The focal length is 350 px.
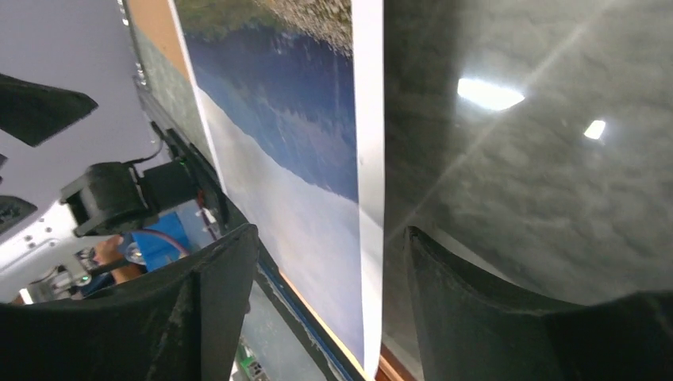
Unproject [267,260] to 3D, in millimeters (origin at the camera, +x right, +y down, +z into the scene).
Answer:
(-87, 82, 394)

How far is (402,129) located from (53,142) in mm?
726

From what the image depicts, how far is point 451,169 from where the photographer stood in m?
0.138

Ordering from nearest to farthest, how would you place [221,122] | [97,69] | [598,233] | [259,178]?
1. [598,233]
2. [259,178]
3. [221,122]
4. [97,69]

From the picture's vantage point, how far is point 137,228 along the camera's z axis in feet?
1.481

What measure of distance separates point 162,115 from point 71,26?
194 millimetres

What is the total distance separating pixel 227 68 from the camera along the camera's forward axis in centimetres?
25.0

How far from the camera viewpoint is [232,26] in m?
0.214

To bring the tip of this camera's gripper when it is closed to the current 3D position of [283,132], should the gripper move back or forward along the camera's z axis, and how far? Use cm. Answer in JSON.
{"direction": "forward", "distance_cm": 5.1}

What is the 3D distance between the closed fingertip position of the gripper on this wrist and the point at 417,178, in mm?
46

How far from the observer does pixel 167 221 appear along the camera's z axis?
0.940 metres

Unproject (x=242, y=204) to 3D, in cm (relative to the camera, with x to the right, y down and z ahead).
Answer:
(-10.5, 1.6, 36.2)

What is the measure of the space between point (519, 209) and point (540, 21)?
60 mm

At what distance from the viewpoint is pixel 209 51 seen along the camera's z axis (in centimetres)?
27.2

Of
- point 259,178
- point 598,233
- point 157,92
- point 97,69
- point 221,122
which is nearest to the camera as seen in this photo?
point 598,233

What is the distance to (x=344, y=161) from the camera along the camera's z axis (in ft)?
0.497

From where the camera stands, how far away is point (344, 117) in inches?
5.49

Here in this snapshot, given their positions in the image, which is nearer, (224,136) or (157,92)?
(224,136)

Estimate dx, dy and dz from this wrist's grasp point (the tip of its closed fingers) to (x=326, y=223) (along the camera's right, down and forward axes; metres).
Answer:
(-0.003, 0.001, 0.044)

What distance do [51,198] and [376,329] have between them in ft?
2.496

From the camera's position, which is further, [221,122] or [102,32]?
[102,32]

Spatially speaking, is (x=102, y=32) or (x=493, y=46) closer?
(x=493, y=46)

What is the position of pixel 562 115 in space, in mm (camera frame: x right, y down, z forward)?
(63, -21, 99)

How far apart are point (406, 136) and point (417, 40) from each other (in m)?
0.040

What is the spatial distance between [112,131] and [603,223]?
31.14 inches

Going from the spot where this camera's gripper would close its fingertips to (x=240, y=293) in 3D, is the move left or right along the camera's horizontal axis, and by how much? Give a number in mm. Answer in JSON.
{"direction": "left", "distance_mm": 31}

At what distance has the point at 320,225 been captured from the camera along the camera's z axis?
0.661ft
